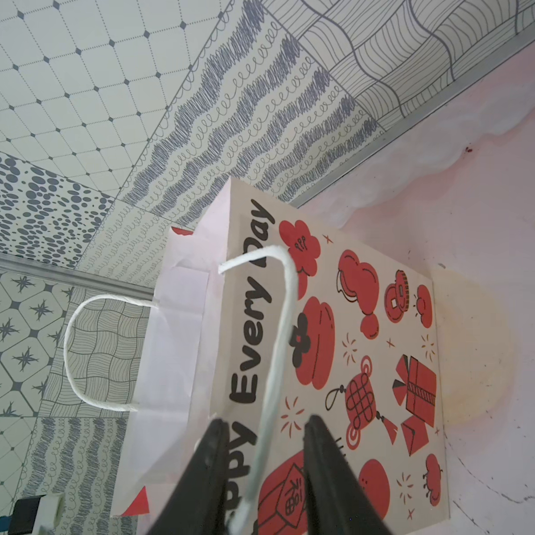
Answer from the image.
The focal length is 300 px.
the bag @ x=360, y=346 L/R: Right.
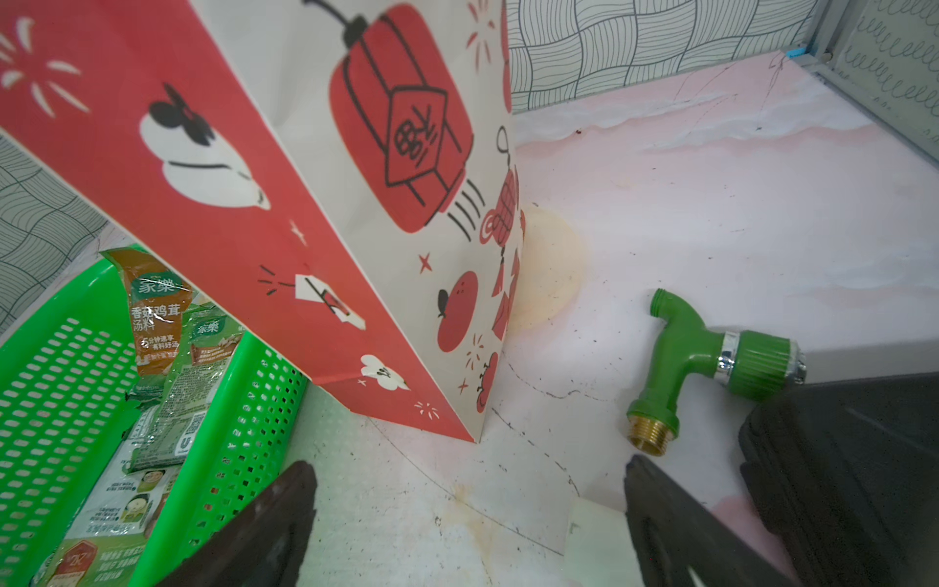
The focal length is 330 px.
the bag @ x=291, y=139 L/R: Left.
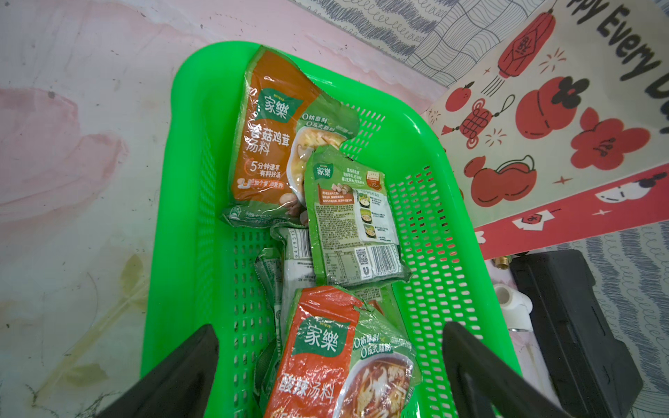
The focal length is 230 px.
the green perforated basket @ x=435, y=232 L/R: Right.
